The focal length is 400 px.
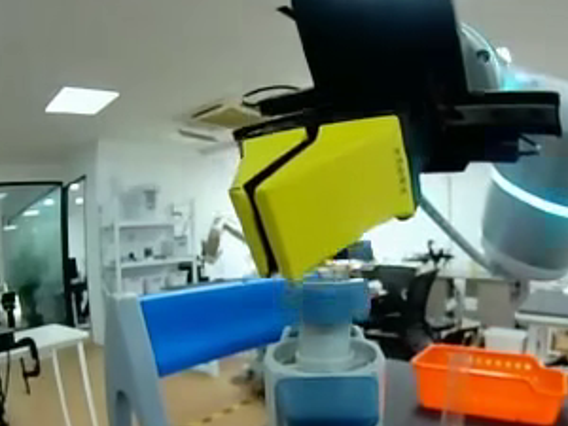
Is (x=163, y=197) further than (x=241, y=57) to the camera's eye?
Yes

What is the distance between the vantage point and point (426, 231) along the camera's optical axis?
5519mm

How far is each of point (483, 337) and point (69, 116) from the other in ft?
16.18

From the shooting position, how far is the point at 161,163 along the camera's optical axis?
17.589 feet

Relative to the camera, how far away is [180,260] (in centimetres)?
516.3

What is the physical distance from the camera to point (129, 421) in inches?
12.24

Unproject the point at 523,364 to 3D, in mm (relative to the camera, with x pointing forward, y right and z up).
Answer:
(652, 475, -275)

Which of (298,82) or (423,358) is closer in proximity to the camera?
(423,358)

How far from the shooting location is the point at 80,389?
2.89m

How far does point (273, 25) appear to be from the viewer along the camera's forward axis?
8.748ft

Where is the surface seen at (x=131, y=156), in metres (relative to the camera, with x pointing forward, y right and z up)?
(5.048, -1.986, 0.840)

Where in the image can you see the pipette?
(324,425)

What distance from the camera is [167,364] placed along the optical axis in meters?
0.30

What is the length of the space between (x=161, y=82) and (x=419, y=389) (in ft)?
11.56

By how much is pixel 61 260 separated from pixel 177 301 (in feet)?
19.78

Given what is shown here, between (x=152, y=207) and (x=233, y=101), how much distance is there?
1.76 metres

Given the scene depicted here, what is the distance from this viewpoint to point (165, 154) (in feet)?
17.80

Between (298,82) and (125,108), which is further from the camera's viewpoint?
(125,108)
